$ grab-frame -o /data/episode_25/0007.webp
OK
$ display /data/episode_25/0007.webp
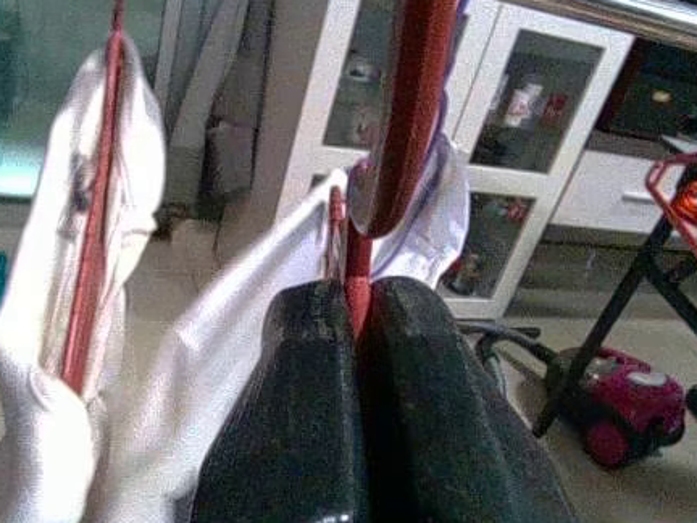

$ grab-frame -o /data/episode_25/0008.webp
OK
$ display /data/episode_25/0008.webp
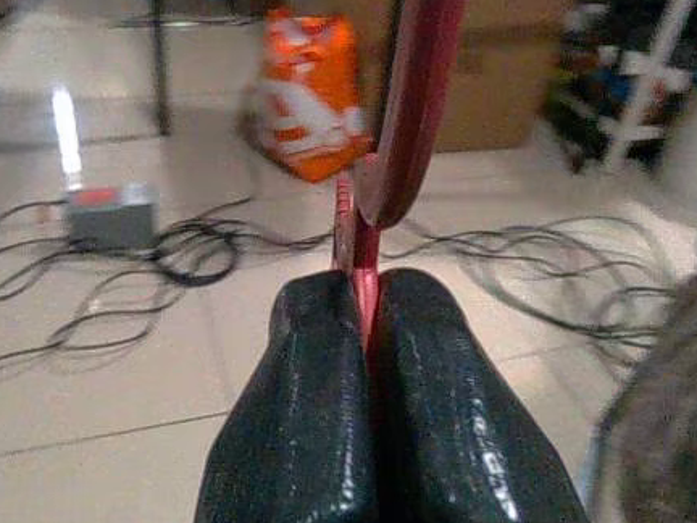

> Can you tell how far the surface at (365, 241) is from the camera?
9.4 cm
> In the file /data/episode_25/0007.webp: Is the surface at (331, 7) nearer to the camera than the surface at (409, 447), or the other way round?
the surface at (409, 447)
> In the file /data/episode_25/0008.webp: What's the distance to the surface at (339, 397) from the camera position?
6.5 cm
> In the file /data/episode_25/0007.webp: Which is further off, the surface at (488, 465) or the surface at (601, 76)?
the surface at (601, 76)
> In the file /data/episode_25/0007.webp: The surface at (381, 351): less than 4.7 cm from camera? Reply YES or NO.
NO
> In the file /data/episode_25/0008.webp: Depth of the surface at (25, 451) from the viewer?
83.9 cm
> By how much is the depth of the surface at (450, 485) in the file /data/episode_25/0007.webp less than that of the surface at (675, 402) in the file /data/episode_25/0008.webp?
50.6 cm
